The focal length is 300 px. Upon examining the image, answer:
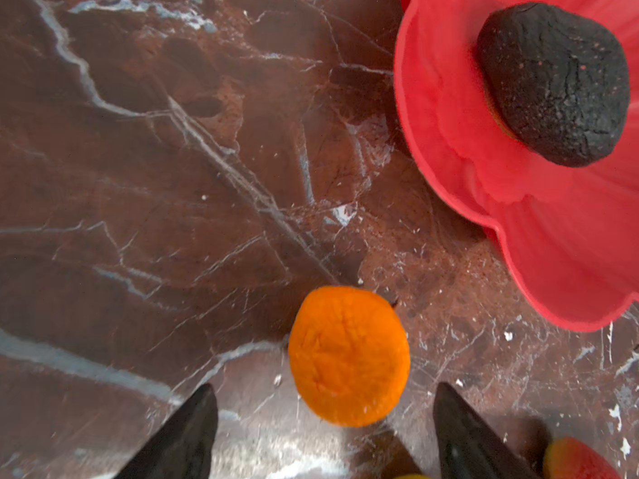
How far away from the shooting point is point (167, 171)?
0.132m

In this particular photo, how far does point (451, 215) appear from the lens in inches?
6.83

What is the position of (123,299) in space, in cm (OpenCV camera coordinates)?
(-7.9, 2.2, 12.6)

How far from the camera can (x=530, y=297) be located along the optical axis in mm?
124

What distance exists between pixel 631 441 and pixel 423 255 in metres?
0.205

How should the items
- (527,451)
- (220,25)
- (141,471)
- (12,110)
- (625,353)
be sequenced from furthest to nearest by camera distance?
(625,353) → (527,451) → (220,25) → (12,110) → (141,471)

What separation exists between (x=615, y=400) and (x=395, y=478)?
0.177 metres

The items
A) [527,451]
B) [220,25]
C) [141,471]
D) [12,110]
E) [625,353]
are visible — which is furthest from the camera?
[625,353]

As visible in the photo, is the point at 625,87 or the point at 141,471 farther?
the point at 625,87

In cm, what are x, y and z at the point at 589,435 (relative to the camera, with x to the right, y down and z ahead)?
(17.7, 12.0, 20.2)

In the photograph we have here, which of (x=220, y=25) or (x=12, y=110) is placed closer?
(x=12, y=110)

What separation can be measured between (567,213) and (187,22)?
9.34 inches

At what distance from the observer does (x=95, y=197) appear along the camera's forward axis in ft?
0.407

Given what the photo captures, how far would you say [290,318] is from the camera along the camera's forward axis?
14.6cm

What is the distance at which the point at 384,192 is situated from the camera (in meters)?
0.161

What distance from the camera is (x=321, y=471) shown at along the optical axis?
0.488 ft

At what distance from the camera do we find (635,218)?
0.182m

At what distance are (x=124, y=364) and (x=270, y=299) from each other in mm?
62

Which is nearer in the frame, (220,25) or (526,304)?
(220,25)

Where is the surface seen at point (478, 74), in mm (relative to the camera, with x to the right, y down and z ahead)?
(95, -93, 178)

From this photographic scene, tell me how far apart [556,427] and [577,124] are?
0.562ft

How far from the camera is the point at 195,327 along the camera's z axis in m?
0.134
